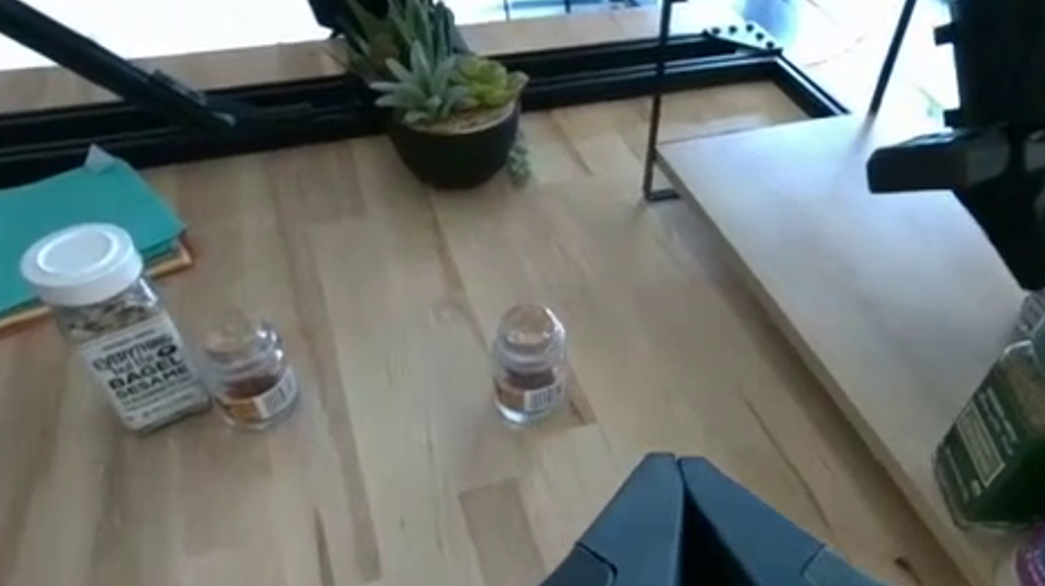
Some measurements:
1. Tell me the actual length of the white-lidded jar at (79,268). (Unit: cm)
Tip to tip, the white-lidded jar at (79,268) measures about 10.8 cm.
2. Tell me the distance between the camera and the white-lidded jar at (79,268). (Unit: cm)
From where the picture was taken, the white-lidded jar at (79,268) is about 31.6 cm away.
